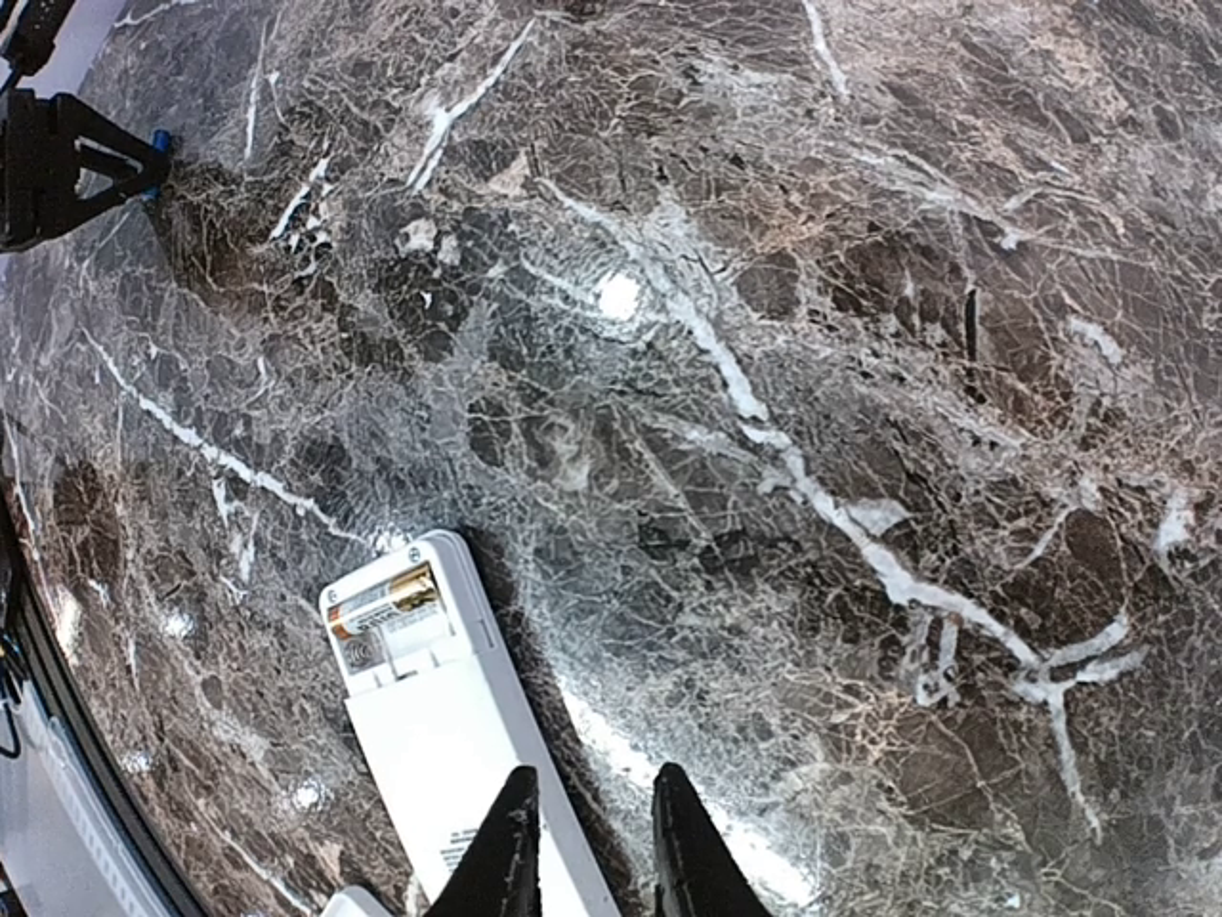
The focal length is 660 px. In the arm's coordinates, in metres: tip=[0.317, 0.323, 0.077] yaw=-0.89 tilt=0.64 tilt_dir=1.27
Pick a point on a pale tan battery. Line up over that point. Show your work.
Pale tan battery: at (396, 597)
Spot straight below the gripper: (697, 689)
Offset right in the image ≈ -0.082 m
Offset up in the image ≈ 0.021 m
Image right, in the arm's axes = (cos(yaw), sin(yaw)) = (cos(-0.89), sin(-0.89)) = (0.629, -0.777)
Image up, in the arm's axes = (-sin(yaw), cos(yaw)) = (0.777, 0.629)
Move = offset right * image right + offset up * image up = -0.082 * (0.629, -0.777) + 0.021 * (0.777, 0.629) = (-0.035, 0.077) m
Goal = tip + move = (0.317, 0.323) + (-0.035, 0.077) = (0.282, 0.400) m
Length of the move = sqrt((-0.035)^2 + 0.077^2) = 0.085 m
Lined up before moving (within 0.02 m)? 0.085 >= 0.02, so no
